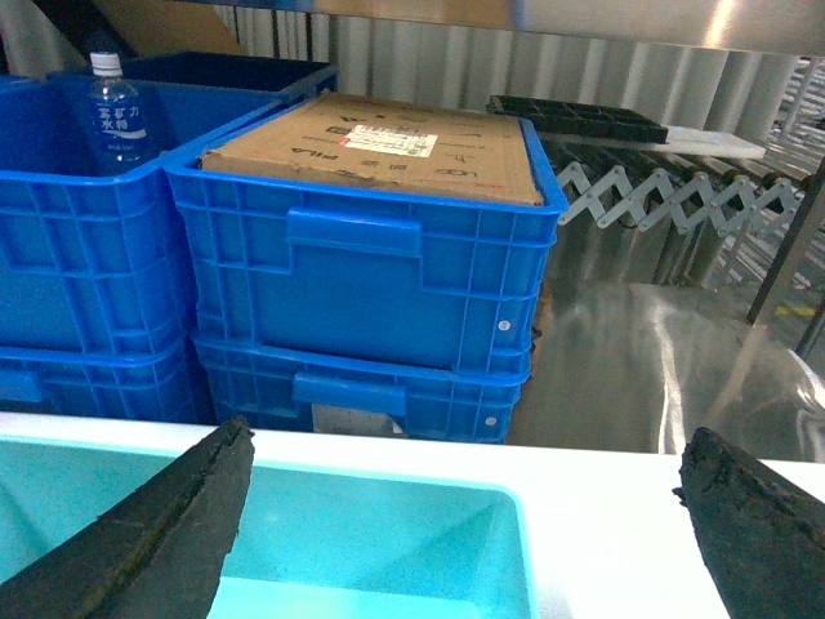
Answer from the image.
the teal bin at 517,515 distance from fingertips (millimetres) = 190
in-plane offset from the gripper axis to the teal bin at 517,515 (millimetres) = 40 to the right / 152 down
